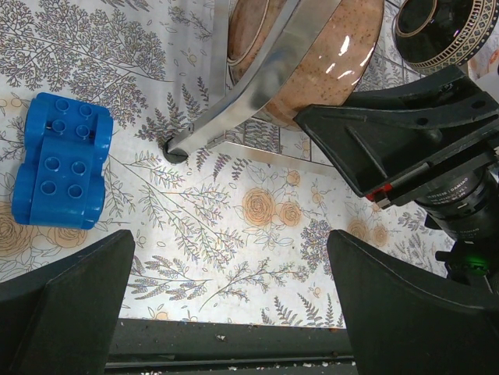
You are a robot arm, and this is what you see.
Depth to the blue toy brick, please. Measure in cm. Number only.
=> 22.0
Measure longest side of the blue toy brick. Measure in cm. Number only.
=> 9.4
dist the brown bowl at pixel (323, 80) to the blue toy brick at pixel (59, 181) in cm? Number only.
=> 18.4
